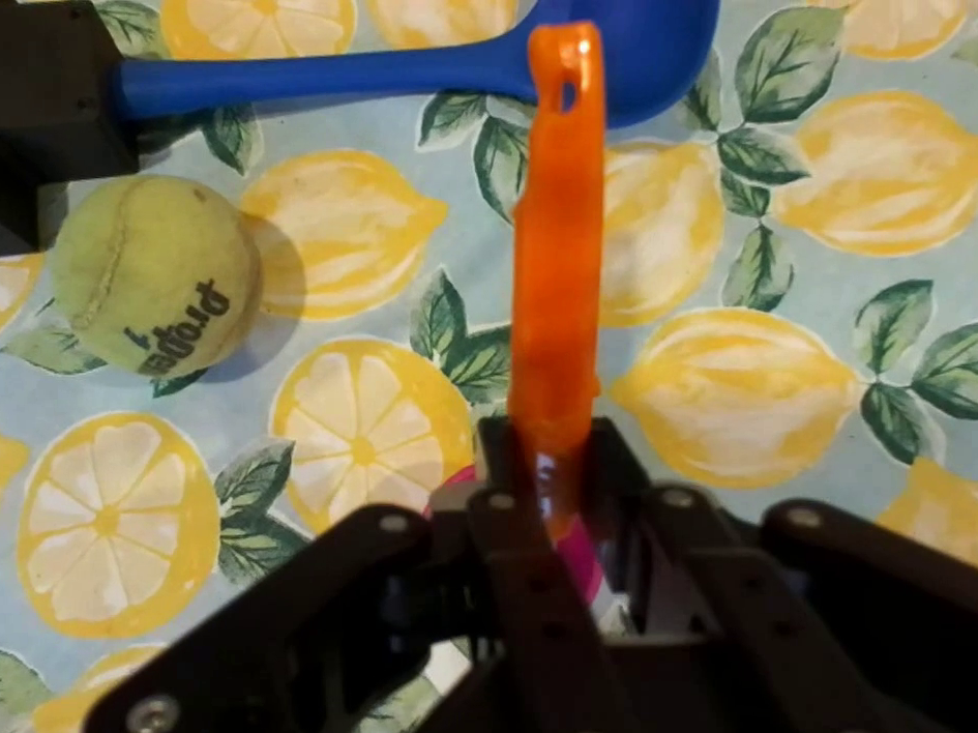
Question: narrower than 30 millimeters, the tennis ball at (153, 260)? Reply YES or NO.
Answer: NO

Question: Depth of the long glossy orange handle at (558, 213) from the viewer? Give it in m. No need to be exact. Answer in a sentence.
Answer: The long glossy orange handle at (558, 213) sits 0.15 meters from the camera.

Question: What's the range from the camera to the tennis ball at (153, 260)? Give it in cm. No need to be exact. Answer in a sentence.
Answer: From the viewpoint of this photo, the tennis ball at (153, 260) is 22 centimeters away.

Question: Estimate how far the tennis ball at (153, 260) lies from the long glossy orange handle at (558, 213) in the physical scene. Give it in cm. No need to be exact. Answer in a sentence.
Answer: The direct distance between the long glossy orange handle at (558, 213) and the tennis ball at (153, 260) works out to 13 centimeters.

